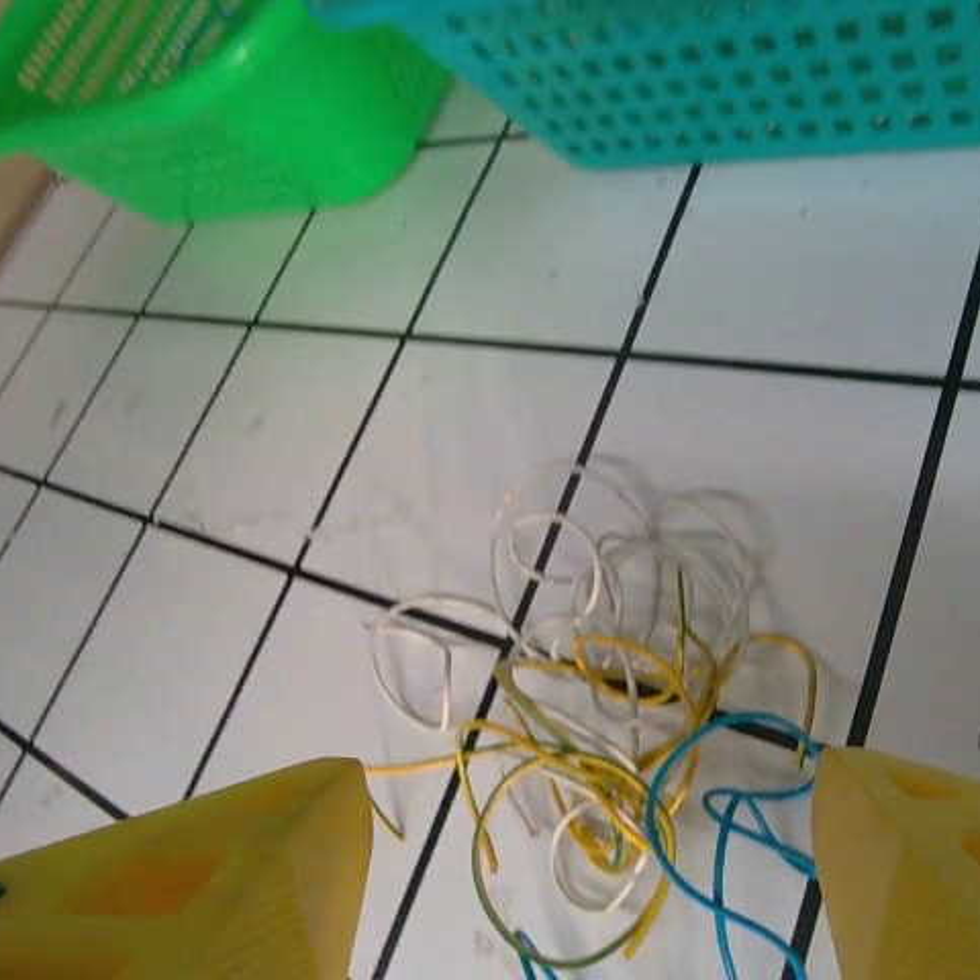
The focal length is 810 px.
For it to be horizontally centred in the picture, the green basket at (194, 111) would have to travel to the right.
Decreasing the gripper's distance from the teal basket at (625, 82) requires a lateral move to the right.
